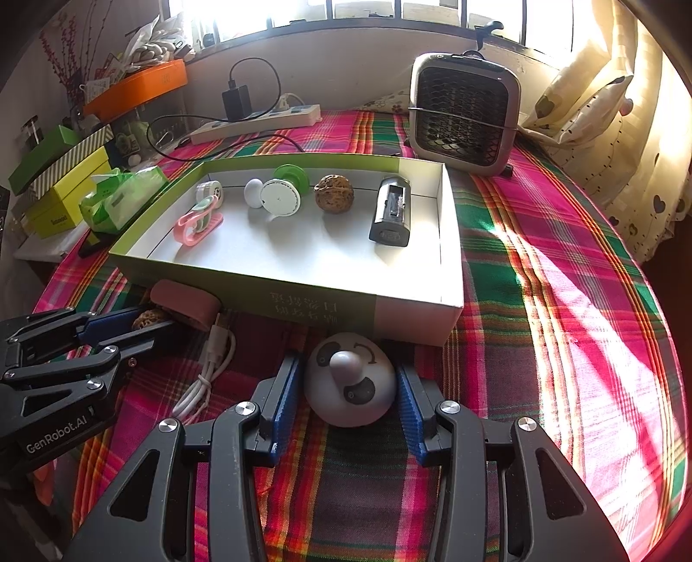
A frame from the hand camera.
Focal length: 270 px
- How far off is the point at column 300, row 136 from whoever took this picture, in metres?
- 0.338 metres, roughly.
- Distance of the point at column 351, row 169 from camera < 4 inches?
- No
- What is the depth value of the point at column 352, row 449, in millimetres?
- Around 102 millimetres.
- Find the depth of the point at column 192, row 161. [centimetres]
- 32.0 centimetres or so.
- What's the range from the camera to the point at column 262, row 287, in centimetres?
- Maybe 12.2 centimetres.
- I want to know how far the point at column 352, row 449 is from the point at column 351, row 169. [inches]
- Just about 8.1 inches.
